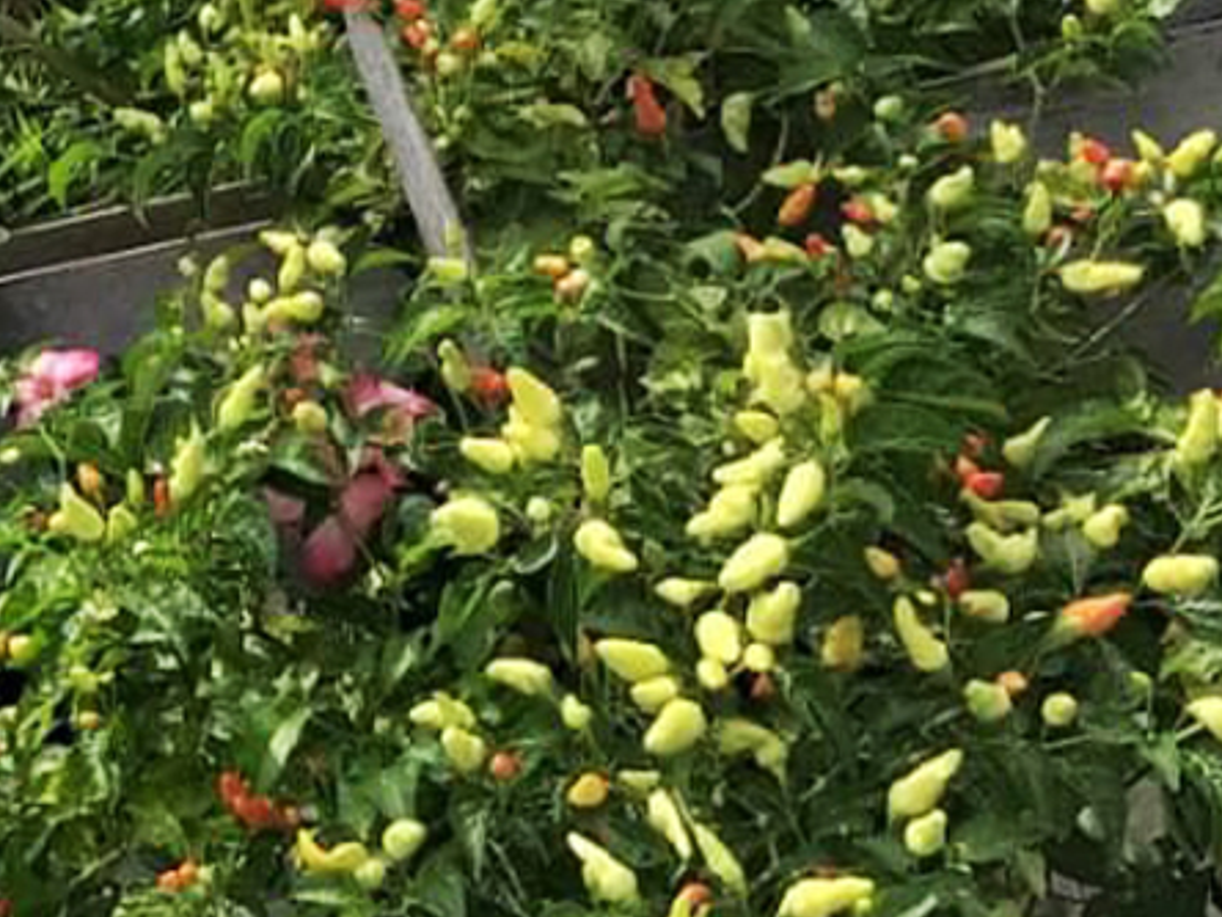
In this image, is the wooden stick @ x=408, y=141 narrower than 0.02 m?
no
